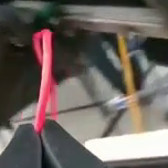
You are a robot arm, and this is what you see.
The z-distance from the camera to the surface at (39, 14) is 14 centimetres.
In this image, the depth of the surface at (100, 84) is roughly 291 centimetres.
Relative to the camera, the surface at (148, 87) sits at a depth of 273 centimetres.
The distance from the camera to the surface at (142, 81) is 270 centimetres.
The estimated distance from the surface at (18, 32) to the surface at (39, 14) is 1 centimetre.
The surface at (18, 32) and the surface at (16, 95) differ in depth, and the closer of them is the surface at (18, 32).
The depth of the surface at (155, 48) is 14 centimetres.
